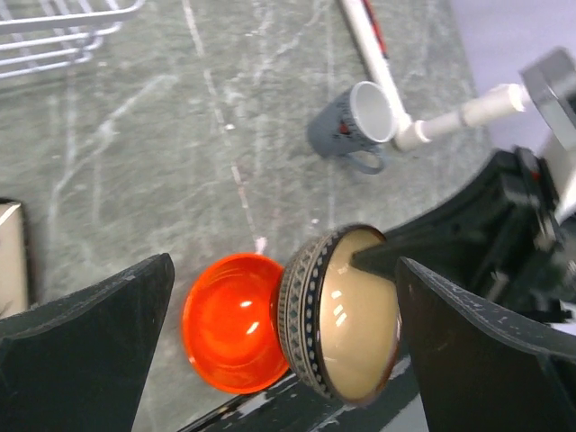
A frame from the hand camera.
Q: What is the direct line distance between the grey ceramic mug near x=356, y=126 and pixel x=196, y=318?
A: roughly 9.5 inches
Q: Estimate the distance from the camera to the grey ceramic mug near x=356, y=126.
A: The camera is 15.6 inches from the grey ceramic mug near x=356, y=126.
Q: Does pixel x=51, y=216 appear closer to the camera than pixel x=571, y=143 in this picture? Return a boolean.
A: false
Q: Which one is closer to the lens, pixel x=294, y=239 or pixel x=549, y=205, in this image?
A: Pixel x=549, y=205 is the nearer one.
